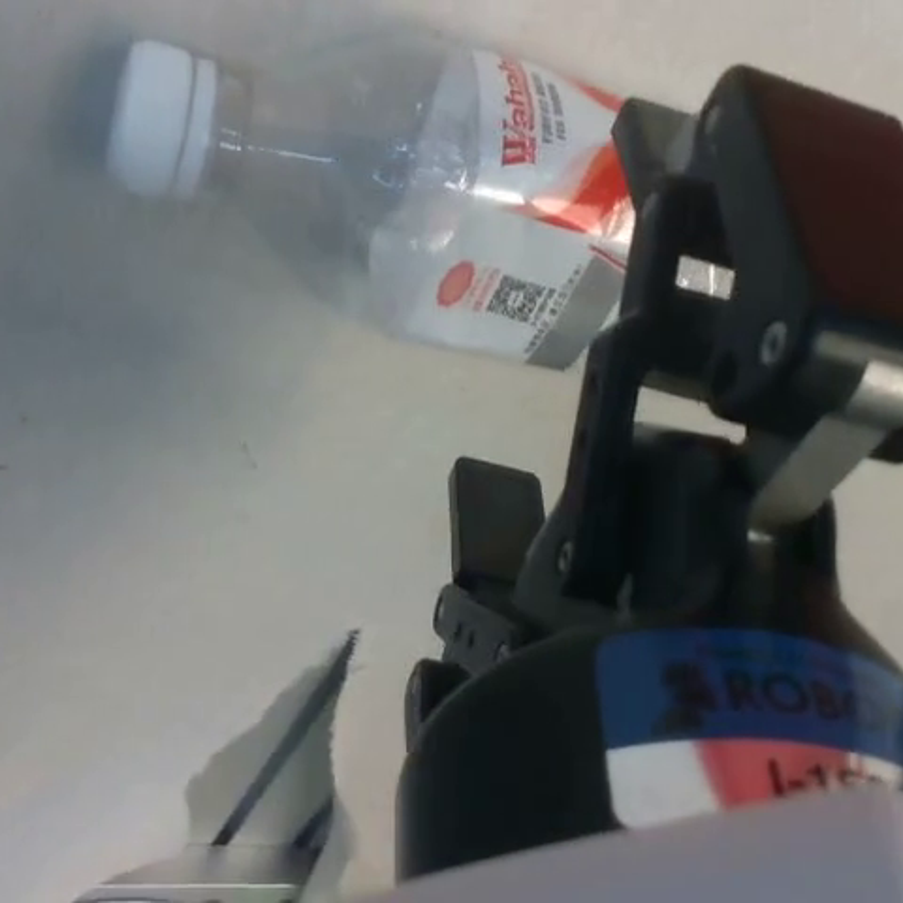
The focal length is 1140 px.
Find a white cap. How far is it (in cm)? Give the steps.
Pixel: (162, 117)
Edge pixels: (150, 196), (177, 48)
Size in the image = √((177 − 150)² + (196 − 48)²) = 150 px
Real size ≈ 3.2 cm
Distance = focal length × real size ÷ size in the image = 1140 × 3.2 ÷ 150 = 24.3 cm
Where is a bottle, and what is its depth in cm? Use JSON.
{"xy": [435, 179], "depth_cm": 24.9}
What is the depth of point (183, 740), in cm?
46.2
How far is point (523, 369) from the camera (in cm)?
36.3
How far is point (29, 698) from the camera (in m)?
0.42
